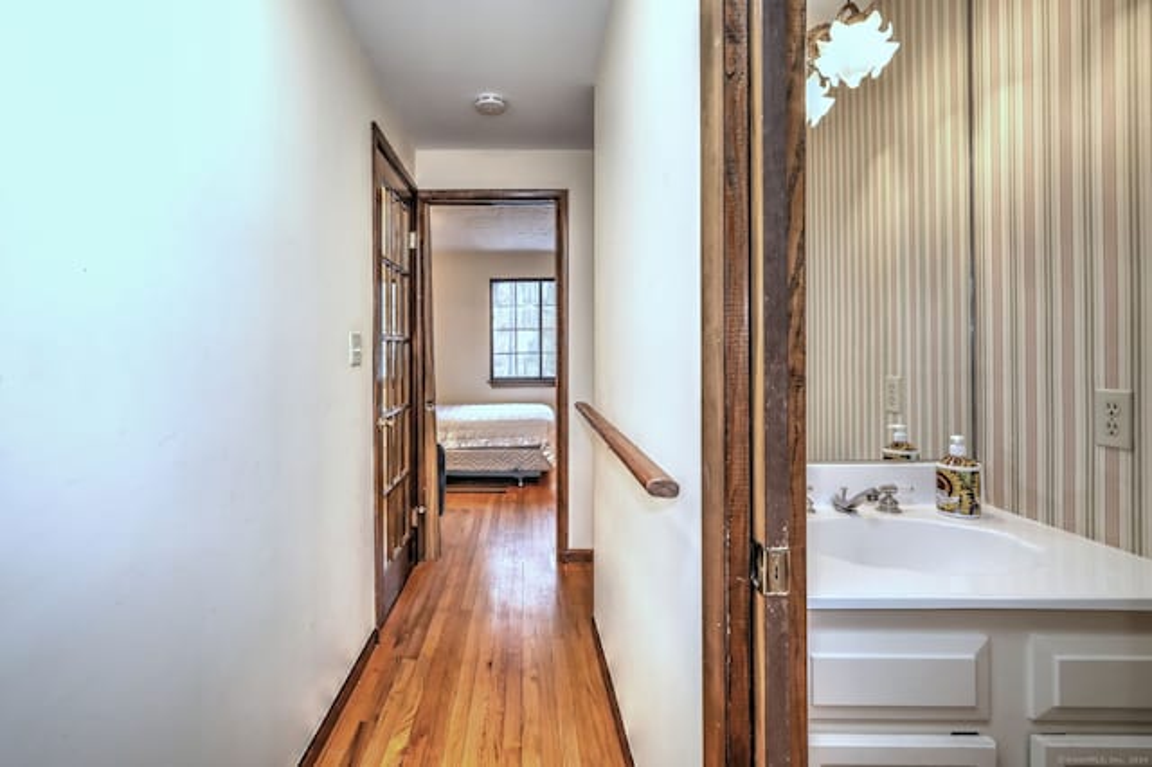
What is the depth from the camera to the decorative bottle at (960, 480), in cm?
141.3
